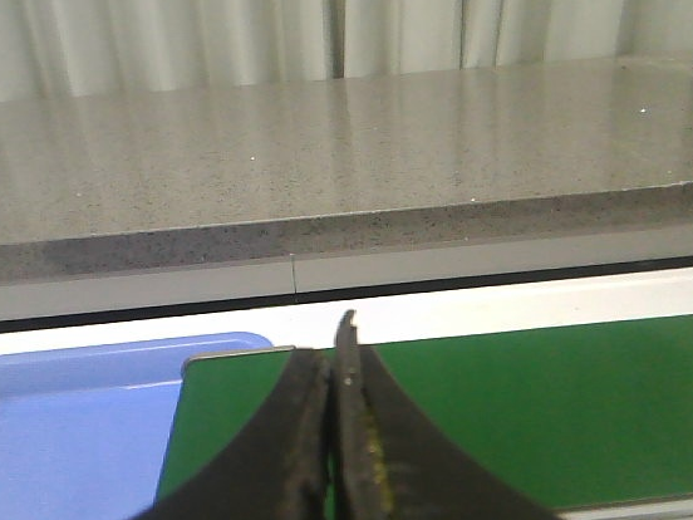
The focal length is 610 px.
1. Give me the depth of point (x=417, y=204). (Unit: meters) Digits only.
0.590
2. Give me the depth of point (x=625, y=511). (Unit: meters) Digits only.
0.312
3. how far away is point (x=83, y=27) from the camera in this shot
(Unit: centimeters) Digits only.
103.5
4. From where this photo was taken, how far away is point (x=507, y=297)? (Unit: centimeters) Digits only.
61.5
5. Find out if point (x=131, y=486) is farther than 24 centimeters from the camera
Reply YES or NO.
YES
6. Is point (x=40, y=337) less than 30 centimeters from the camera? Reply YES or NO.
NO
